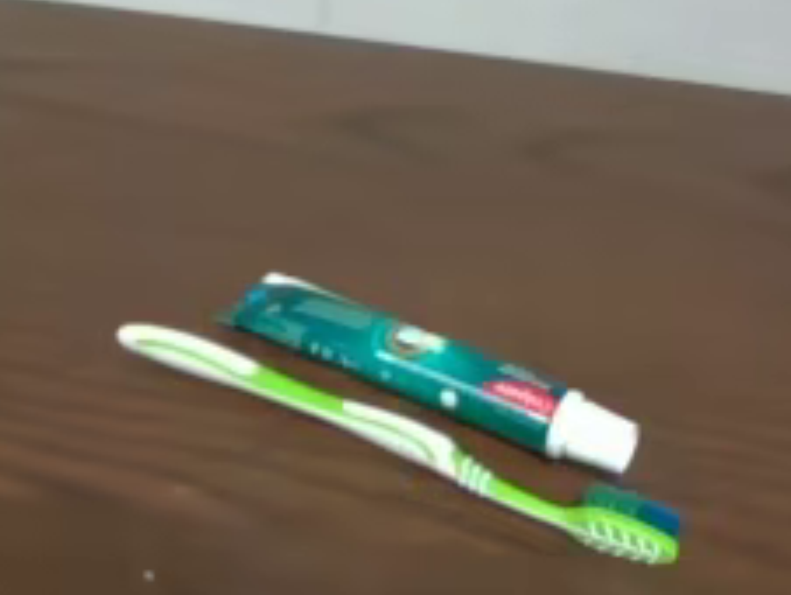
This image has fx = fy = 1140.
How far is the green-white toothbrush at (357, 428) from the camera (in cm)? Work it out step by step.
True size ≈ 18.2 cm
Endpoints: (123, 344), (676, 543)
Size in the image = √((676 - 123)² + (543 - 344)²) = 588 px
Depth = focal length · true size / size in the image = 1140 · 18.2 / 588 = 35.3 cm
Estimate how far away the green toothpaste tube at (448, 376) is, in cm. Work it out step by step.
True size ≈ 14.0 cm
Endpoints: (247, 294), (632, 452)
Size in the image = √((632 - 247)² + (452 - 294)²) = 416 px
Depth = focal length · true size / size in the image = 1140 · 14.0 / 416 = 38.4 cm
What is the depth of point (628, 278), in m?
0.449
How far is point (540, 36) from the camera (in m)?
0.610
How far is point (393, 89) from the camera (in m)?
0.568
